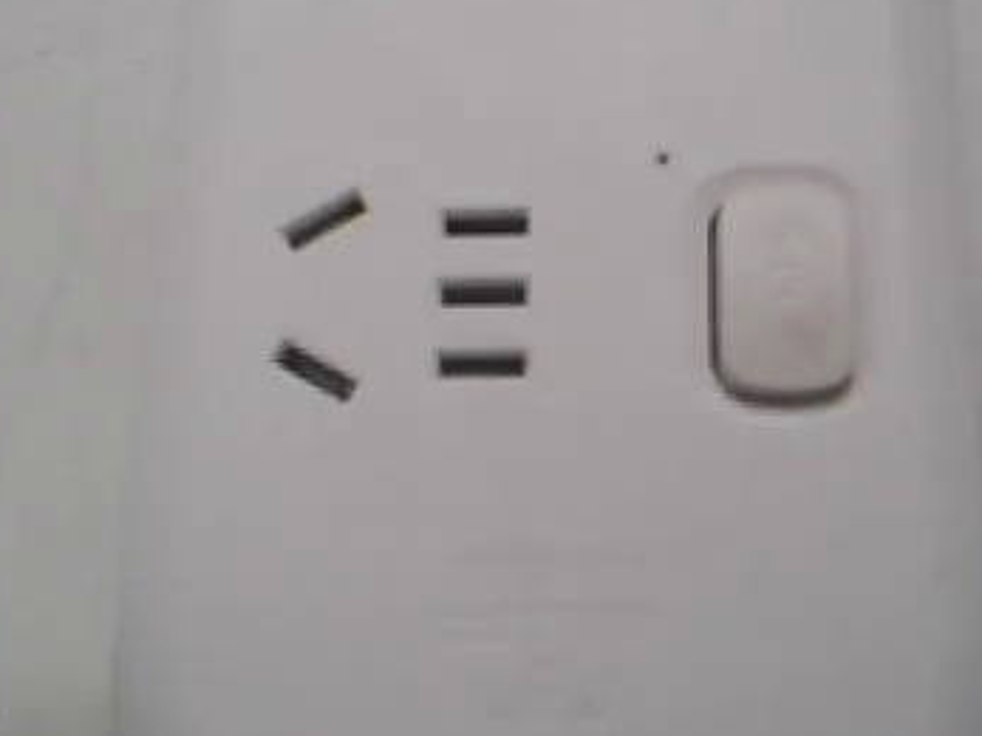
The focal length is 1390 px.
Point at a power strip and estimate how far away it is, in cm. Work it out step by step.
Pixel: (556, 587)
Edges: (162, 317), (957, 317)
Apparent span = 957 - 162 = 795 px
Real span: about 6.8 cm
Distance from the camera = focal length * real span / apparent span = 1390 * 6.8 / 795 = 11.9 cm
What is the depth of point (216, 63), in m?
0.130
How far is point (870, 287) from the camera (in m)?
0.117
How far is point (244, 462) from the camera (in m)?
0.117
